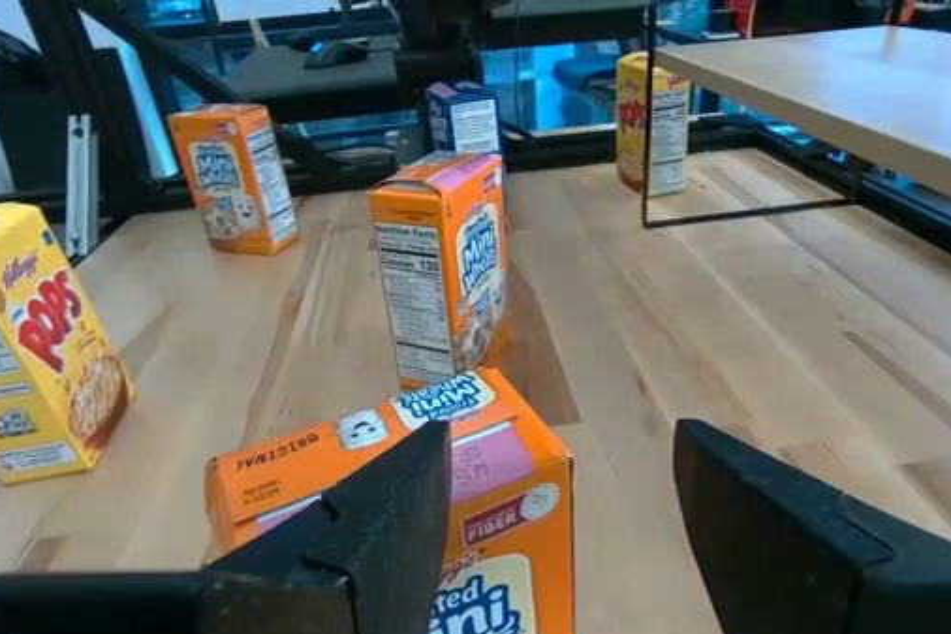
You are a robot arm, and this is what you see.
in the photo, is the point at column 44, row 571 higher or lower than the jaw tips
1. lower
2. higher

1

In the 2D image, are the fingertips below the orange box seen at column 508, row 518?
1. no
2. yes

1

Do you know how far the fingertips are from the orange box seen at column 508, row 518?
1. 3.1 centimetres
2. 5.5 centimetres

1

